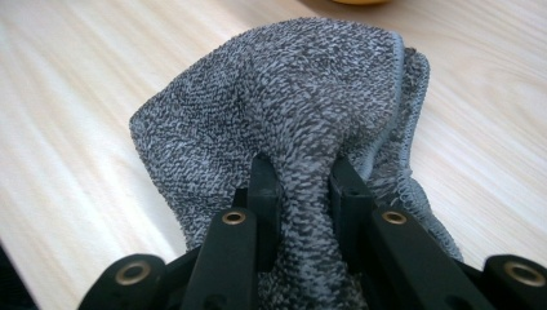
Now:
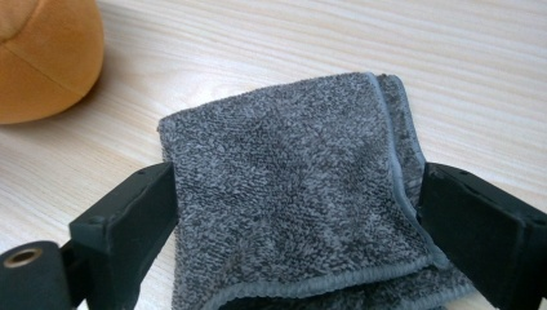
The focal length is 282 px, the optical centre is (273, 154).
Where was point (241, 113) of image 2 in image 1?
moved
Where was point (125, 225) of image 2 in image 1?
on the gripper
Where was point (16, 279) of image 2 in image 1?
on the gripper
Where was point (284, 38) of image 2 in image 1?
out of view
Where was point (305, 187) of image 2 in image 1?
moved
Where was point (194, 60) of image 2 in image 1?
[465, 32]
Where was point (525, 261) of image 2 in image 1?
on the gripper
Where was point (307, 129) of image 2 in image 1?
moved
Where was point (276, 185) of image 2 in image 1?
moved
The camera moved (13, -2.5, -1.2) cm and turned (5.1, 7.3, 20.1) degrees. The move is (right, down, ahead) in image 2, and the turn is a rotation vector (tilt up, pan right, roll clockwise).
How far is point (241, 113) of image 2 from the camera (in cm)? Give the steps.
In image 1: it moved, so can't triangulate
Estimated depth ≈ 15.5 cm
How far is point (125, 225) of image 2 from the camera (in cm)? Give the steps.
In image 1: it moves with the camera, so can't triangulate
Estimated depth ≈ 6.3 cm
